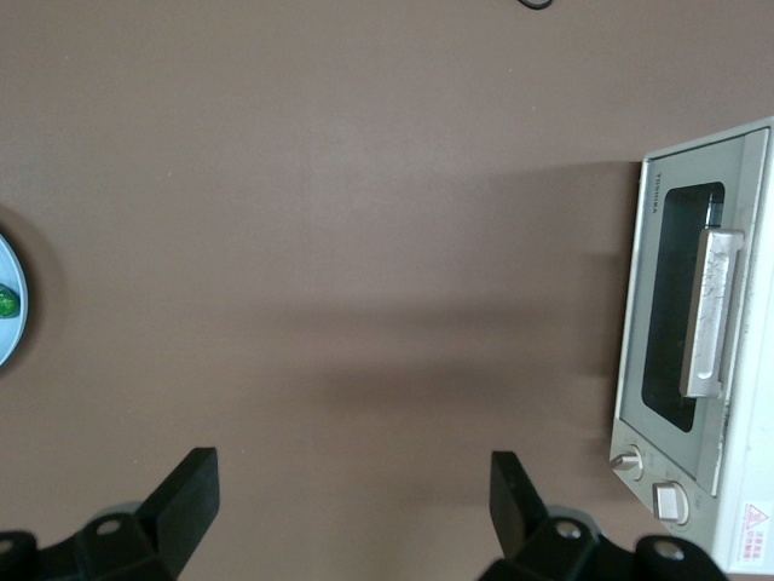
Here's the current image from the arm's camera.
Q: What's the biggest dimension of the smooth silver bar handle in meters? Tell me briefly.
A: Probably 0.134 m.
